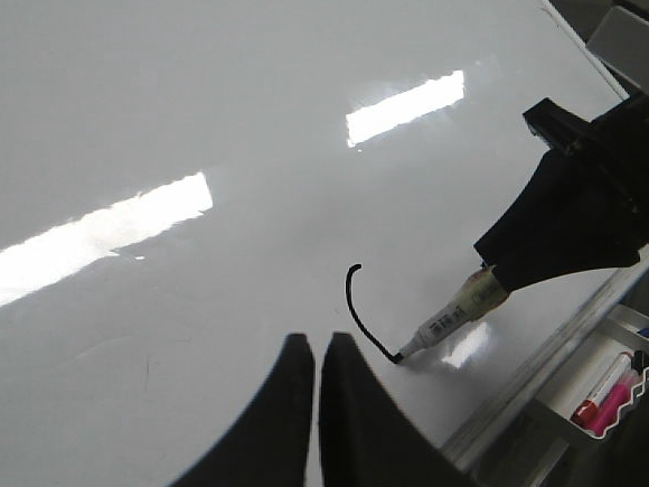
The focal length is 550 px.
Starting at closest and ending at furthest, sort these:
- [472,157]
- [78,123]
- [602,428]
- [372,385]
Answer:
[372,385] < [78,123] < [472,157] < [602,428]

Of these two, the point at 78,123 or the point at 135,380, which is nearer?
the point at 135,380

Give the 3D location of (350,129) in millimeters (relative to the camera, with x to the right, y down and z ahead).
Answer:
(20, -88, 420)

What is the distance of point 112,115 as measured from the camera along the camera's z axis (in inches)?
12.63

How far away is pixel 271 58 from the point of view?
0.41 metres

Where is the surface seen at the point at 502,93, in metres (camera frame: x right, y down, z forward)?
(0.180, -0.151, 0.554)

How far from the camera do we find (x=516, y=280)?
1.026ft

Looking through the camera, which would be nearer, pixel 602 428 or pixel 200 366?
pixel 200 366

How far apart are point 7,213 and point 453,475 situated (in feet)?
0.87

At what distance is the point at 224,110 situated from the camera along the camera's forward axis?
0.36m

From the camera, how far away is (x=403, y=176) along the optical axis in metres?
0.43

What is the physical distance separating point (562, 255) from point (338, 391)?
0.803ft

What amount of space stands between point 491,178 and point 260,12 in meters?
0.24

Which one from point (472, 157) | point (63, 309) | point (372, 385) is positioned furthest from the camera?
point (472, 157)

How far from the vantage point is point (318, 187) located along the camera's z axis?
378 mm

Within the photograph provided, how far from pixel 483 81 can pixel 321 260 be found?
305mm

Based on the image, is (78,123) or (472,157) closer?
(78,123)

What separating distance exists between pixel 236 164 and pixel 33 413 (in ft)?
0.59

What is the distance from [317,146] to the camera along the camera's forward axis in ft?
1.30

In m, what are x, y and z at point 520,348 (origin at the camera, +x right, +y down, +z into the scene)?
(0.143, 0.076, 0.410)

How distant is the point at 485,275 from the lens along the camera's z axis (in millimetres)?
325

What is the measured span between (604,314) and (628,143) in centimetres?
24.1

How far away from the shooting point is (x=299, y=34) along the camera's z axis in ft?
1.44
